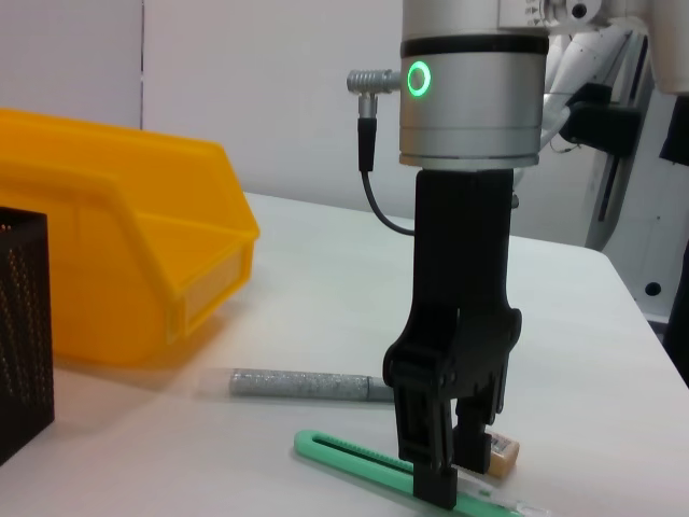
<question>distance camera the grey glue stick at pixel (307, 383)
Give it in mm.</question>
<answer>381 millimetres</answer>
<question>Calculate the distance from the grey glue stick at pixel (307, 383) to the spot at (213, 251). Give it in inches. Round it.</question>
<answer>6 inches</answer>
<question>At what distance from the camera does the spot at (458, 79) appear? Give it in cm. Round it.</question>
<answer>24 centimetres</answer>
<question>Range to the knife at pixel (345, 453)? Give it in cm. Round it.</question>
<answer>33 centimetres</answer>
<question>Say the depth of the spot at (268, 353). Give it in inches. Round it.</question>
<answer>17 inches</answer>
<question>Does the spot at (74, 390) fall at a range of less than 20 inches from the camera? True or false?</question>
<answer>true</answer>
